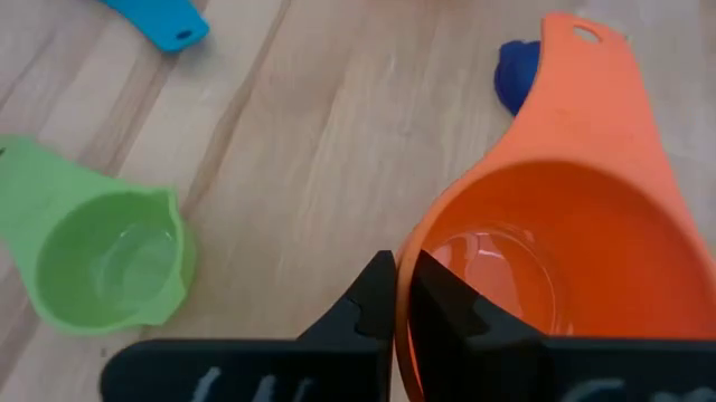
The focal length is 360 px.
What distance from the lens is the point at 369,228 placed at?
0.189 metres

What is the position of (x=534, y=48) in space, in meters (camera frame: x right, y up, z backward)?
(0.103, 0.091, -0.213)

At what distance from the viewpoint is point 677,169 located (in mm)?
221

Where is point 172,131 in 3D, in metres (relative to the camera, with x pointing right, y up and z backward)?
(-0.100, 0.038, -0.193)

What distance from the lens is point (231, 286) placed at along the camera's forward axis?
0.173 meters

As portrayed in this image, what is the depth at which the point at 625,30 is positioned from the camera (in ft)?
0.820

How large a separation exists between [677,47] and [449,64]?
0.169 metres

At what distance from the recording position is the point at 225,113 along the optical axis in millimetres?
199

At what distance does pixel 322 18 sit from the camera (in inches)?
8.87

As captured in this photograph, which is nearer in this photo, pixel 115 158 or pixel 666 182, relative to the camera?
pixel 666 182

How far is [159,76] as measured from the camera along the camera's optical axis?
0.201 metres

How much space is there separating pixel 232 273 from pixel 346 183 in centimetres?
7.3

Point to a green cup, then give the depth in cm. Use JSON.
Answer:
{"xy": [106, 262], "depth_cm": 16.2}

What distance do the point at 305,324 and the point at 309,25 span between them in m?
0.175

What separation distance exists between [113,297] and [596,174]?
0.637 ft

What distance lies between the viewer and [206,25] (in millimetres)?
198

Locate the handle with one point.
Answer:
(582,67)

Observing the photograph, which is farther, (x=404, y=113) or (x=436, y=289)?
(x=404, y=113)

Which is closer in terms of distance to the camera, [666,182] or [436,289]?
[436,289]
